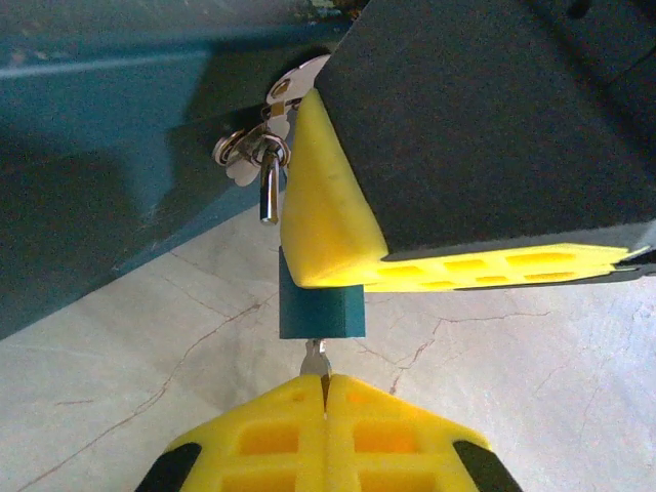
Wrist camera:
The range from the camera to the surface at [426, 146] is 5.7 centimetres.
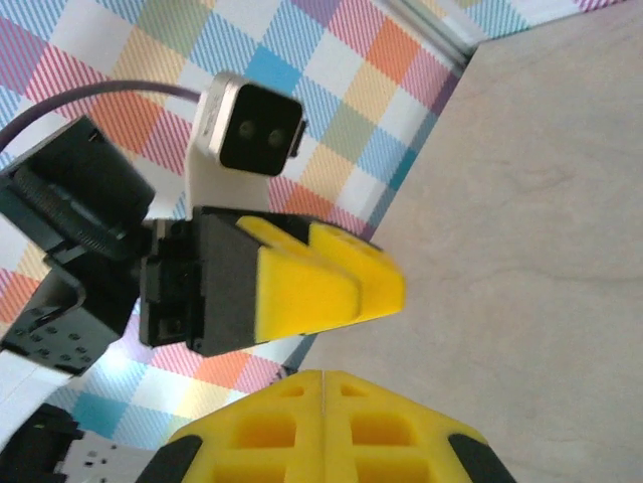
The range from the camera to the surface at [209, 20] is 63.7 centimetres.
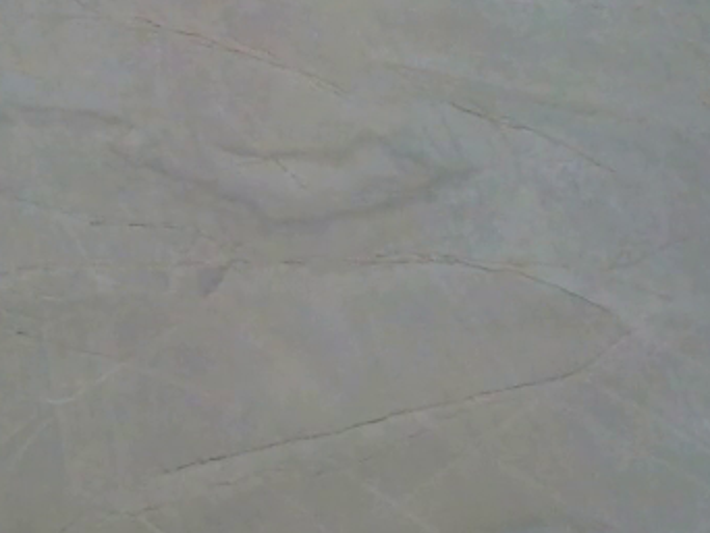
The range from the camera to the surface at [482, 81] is 26.9 centimetres.
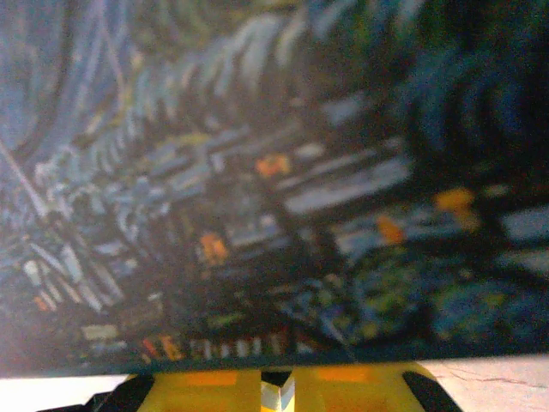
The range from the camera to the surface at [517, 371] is 10.1 centimetres.
